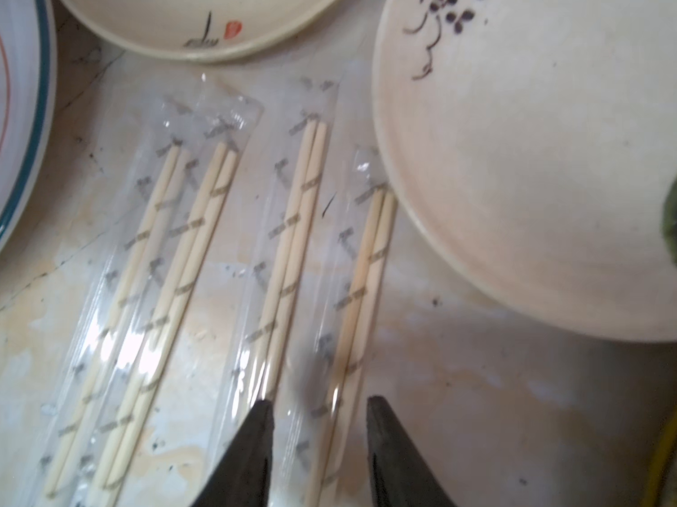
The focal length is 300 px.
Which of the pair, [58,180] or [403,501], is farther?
[58,180]

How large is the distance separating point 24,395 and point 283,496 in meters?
0.114

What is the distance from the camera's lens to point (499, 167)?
0.386 feet

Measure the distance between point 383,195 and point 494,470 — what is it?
0.336 ft

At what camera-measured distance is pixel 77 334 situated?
0.117 meters

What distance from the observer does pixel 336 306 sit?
118 mm

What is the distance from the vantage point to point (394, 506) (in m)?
0.075

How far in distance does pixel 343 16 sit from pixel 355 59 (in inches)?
0.73

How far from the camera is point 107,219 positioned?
0.391ft

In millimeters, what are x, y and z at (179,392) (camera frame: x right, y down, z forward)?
(-63, 52, 115)

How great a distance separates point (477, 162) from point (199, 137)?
110mm

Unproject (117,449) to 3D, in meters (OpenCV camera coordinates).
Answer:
(-0.088, 0.073, 0.113)

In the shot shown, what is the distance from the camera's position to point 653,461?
4.30 inches

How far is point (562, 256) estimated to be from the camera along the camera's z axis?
112 millimetres

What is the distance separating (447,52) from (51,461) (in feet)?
0.718

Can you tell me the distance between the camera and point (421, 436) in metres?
0.115

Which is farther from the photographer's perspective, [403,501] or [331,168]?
[331,168]

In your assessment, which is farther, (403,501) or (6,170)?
(6,170)

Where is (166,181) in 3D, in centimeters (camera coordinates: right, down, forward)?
(-7.1, -2.7, 11.9)

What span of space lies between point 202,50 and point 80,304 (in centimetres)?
10.8

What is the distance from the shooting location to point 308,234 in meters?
0.119
